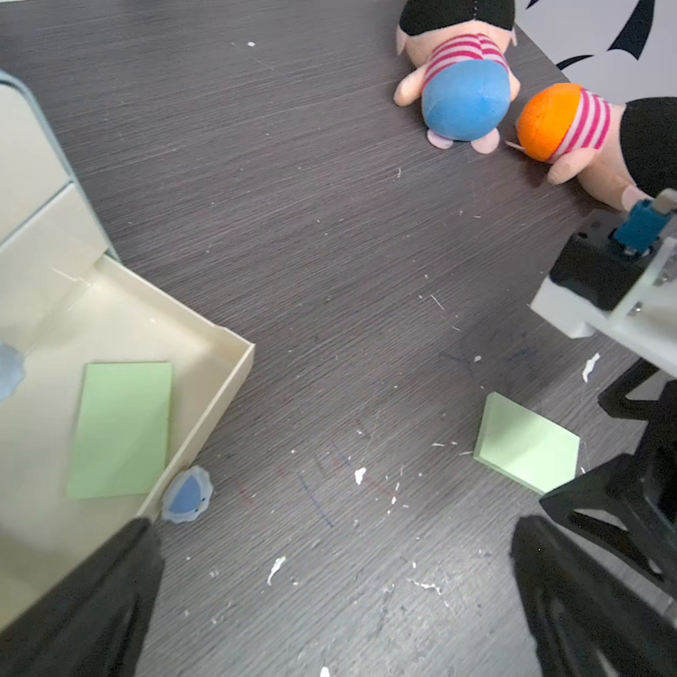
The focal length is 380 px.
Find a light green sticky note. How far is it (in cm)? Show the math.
Location: (524, 445)
Endpoints: (509, 477), (540, 416)
Span in pixels = sqrt((540 - 509)^2 + (477 - 416)^2) = 68 px
Physical span ≈ 5.5 cm
Depth = focal length * physical span / span in pixels = 380 * 5.5 / 68 = 30.7 cm
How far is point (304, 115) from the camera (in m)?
0.39
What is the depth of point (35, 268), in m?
0.19
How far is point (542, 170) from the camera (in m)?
0.44
